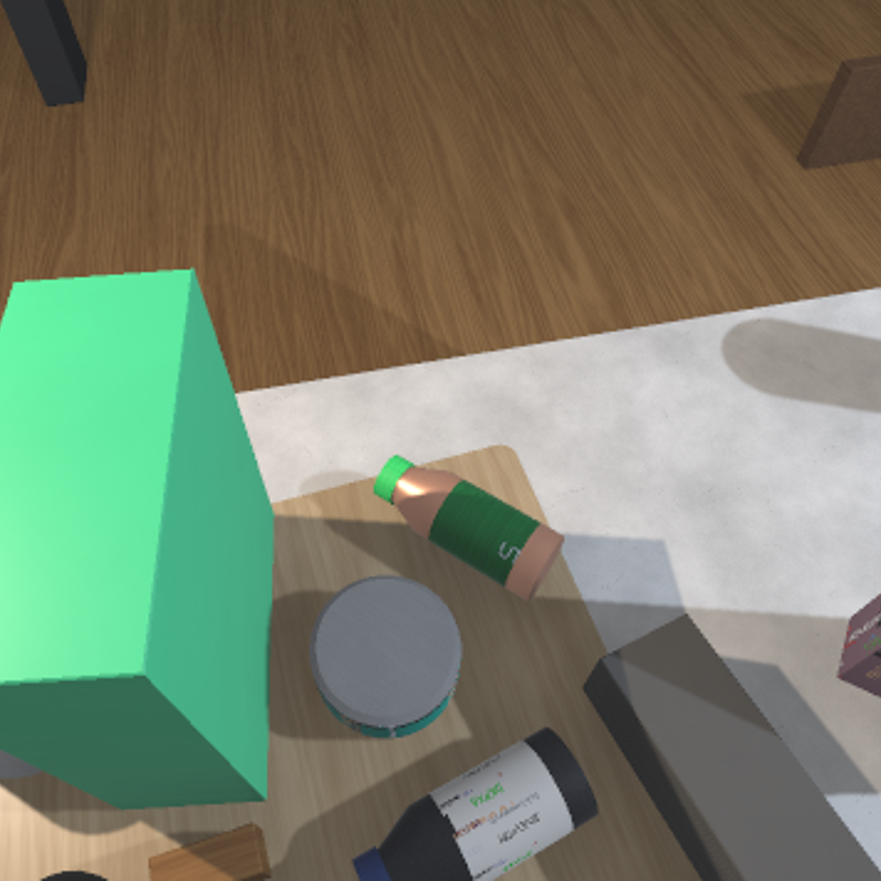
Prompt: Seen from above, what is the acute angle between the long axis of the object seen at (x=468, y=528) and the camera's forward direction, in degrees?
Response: 59 deg

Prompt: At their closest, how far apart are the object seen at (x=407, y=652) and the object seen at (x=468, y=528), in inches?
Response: 1.2in

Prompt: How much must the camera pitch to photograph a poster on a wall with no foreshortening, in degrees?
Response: 57 deg

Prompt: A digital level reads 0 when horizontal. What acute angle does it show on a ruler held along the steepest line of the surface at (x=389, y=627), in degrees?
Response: 0 deg

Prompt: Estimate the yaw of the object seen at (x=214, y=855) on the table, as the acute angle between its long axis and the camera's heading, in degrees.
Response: 68 deg

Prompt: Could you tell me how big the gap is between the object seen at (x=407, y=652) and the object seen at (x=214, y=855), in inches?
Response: 2.6in

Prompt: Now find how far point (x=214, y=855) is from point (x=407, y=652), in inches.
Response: 5.4in

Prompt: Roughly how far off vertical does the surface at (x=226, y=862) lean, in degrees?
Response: 90 deg

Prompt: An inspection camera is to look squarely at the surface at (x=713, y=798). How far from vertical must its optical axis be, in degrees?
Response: 0 deg

